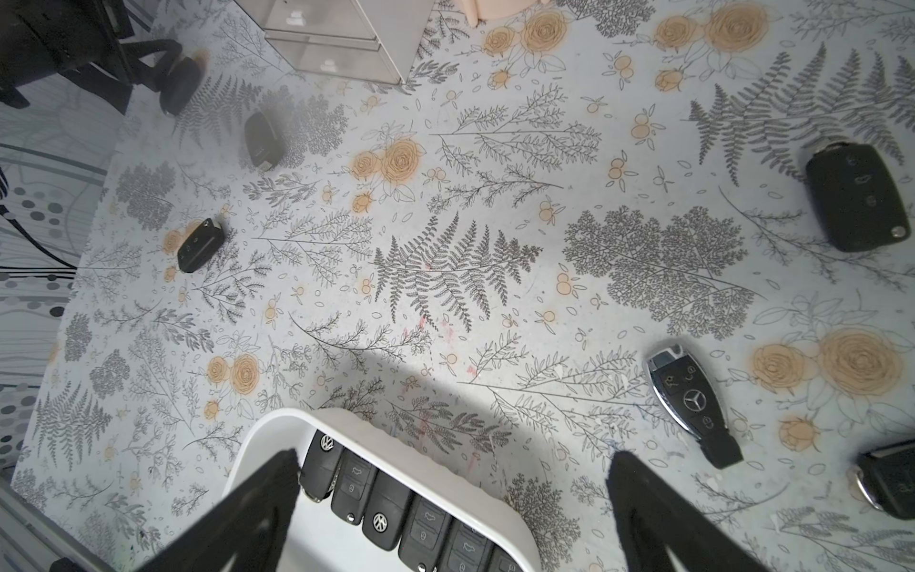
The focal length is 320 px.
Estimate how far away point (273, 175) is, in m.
0.372
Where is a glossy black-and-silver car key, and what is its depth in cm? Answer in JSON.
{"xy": [319, 467], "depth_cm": 27.9}
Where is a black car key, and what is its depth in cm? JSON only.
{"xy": [684, 390], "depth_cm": 21.2}
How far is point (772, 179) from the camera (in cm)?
22.7
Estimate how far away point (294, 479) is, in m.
0.094
